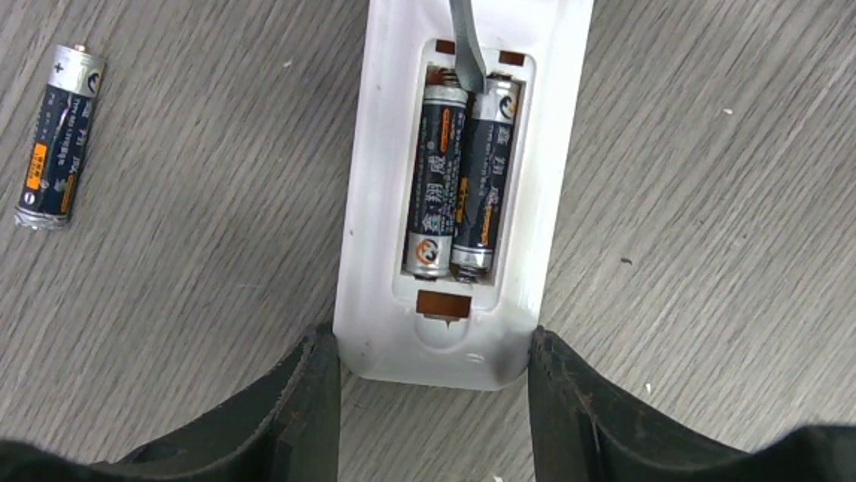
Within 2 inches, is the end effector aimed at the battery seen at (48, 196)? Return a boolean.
false
